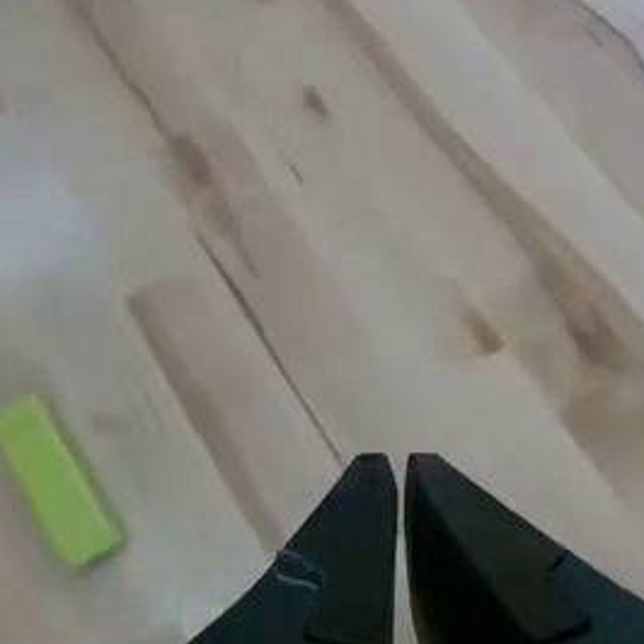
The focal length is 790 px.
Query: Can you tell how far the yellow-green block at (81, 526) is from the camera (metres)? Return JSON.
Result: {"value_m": 0.313}
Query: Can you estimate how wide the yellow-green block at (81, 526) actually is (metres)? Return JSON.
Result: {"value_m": 0.024}
